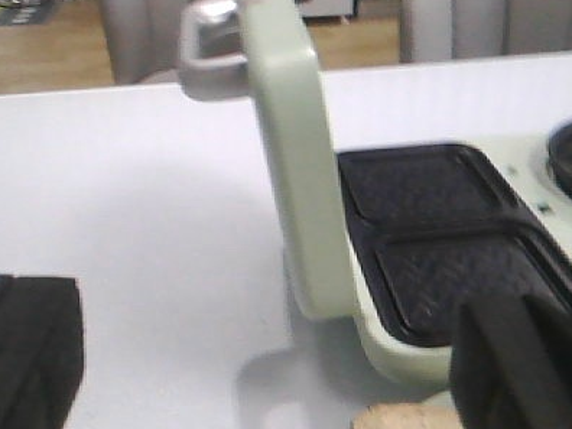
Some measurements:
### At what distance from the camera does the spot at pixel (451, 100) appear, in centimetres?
82.7 cm

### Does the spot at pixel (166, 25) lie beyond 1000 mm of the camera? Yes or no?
yes

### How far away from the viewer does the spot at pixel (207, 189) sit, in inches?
26.8 in

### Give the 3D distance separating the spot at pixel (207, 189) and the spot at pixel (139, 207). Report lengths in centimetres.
6.7 cm

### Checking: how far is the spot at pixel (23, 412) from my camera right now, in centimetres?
8.3 cm

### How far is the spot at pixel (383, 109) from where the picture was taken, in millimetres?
812 mm

